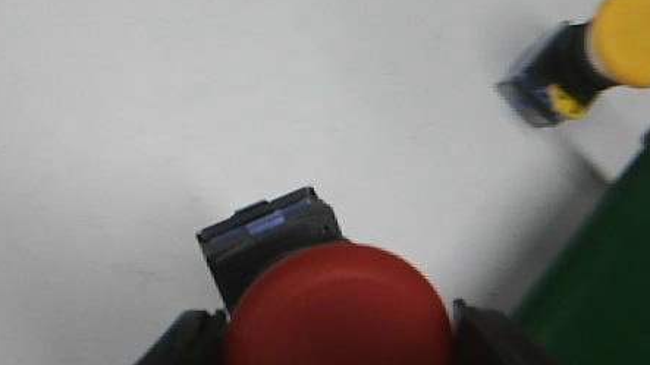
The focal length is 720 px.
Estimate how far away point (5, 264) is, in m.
0.267
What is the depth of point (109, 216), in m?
0.278
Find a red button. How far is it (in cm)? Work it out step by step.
Pixel: (339, 339)
Opposite edges: (225, 360), (451, 360)
Span in the image = 451 - 225 = 226 px
True span ≈ 3.6 cm
Depth = focal length * true span / span in the image = 720 * 3.6 / 226 = 11.5 cm
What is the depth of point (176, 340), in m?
0.108
